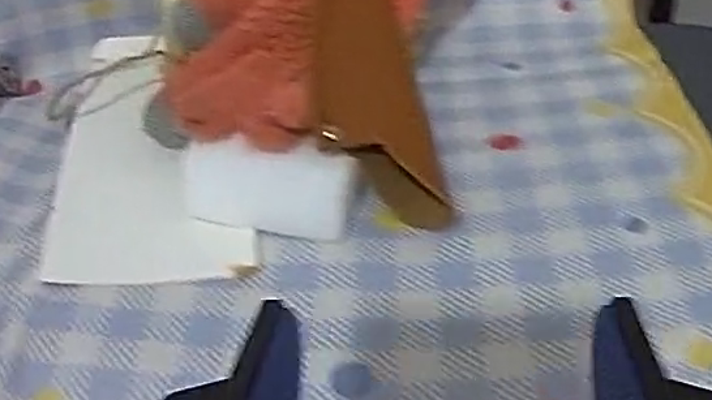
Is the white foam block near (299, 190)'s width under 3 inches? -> Yes
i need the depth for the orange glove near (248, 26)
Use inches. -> Roughly 14 inches from the viewpoint.
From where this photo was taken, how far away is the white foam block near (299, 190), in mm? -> Estimated at 316 millimeters.
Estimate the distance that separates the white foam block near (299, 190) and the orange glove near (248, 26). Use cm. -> roughly 9 centimeters
